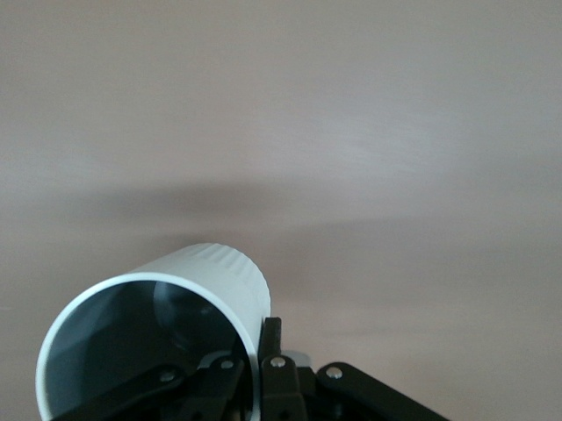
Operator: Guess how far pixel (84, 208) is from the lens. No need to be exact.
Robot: 30 cm.
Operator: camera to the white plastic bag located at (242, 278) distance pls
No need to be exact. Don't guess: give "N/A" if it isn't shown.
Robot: N/A
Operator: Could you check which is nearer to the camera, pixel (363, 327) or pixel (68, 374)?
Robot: Pixel (68, 374).
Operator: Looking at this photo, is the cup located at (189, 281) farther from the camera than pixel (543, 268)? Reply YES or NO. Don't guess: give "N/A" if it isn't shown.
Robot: NO.
